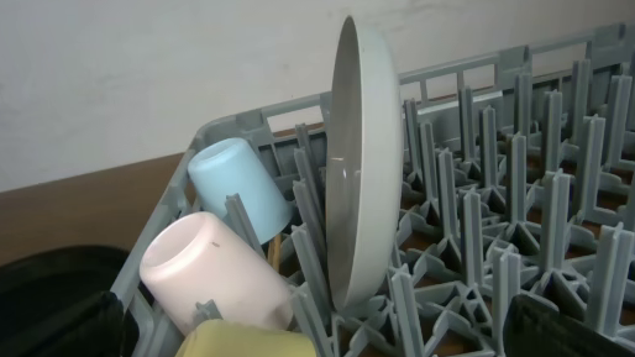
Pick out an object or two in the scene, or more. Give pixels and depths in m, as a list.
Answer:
- rack (562, 194): 0.248 m

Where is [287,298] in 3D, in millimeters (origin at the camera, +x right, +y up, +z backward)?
(-20, -80, -271)

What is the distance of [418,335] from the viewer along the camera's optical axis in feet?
0.747

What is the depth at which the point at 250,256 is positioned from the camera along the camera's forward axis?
0.255 m

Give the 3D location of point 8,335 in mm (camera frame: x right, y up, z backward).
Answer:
(-289, -147, -371)

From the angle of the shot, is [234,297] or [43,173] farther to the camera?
[43,173]

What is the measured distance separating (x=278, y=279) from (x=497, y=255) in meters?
0.137

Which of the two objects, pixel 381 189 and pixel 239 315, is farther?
pixel 239 315

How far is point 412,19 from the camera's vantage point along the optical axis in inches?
21.36

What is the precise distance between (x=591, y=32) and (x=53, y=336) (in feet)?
1.637

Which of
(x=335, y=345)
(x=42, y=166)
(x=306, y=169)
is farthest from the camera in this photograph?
(x=42, y=166)

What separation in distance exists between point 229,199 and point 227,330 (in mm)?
147

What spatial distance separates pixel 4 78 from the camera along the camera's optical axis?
0.598 metres

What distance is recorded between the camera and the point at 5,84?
0.604 m

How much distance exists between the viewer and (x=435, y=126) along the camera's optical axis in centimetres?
44.1

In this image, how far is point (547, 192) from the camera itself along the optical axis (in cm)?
25.1

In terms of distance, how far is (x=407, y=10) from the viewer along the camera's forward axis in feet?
1.763

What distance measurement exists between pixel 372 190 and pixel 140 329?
0.573ft
